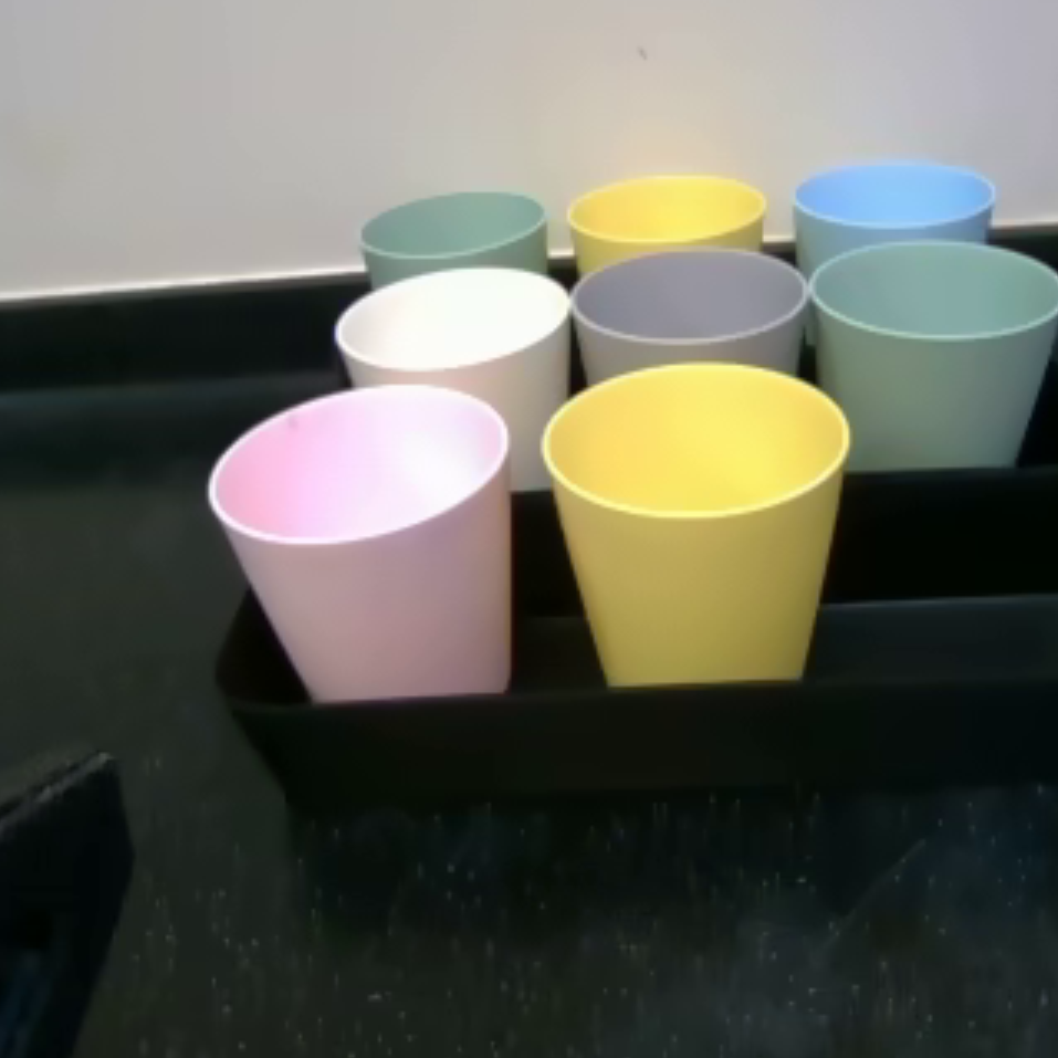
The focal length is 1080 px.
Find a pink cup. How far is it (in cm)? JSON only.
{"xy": [366, 538], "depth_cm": 24.2}
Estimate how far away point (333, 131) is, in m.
0.457
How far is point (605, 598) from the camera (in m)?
0.275
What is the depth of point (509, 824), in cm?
28.5
